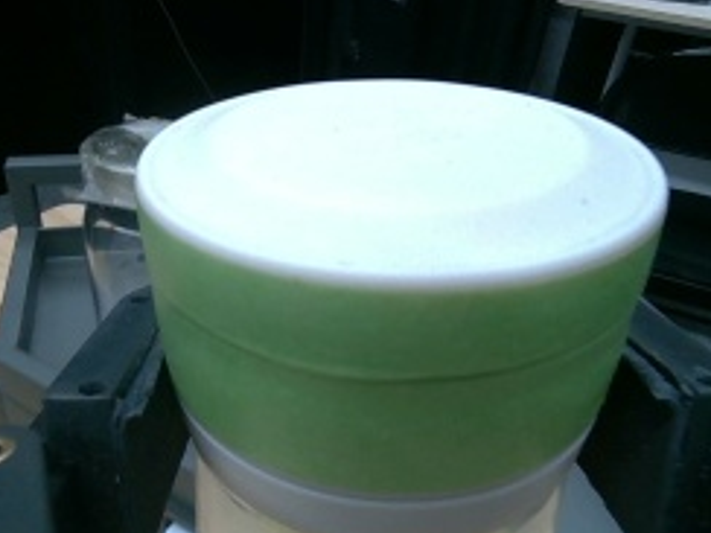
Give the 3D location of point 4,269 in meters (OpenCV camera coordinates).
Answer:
(-0.267, 0.002, 0.463)

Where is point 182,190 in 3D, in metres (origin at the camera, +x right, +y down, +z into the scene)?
(-0.017, -0.007, 0.061)

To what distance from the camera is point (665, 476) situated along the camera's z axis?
0.074 metres

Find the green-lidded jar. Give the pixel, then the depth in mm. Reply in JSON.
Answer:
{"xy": [400, 321], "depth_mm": 53}

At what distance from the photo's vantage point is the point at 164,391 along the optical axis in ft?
0.252

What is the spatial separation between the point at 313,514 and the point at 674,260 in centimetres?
123.2

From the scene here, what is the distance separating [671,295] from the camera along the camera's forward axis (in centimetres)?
113.8

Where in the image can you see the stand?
(48,278)

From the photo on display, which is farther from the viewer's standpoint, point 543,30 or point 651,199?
point 543,30

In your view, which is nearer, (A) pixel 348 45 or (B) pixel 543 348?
(B) pixel 543 348

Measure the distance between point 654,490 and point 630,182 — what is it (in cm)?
3.7

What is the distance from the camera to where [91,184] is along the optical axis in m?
0.220

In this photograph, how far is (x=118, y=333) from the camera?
8.1 cm

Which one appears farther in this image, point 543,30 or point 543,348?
point 543,30

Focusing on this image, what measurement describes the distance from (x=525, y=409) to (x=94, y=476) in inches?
1.83

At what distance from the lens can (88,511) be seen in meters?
0.068

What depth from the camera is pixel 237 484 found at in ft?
0.231

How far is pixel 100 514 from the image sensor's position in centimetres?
6.8
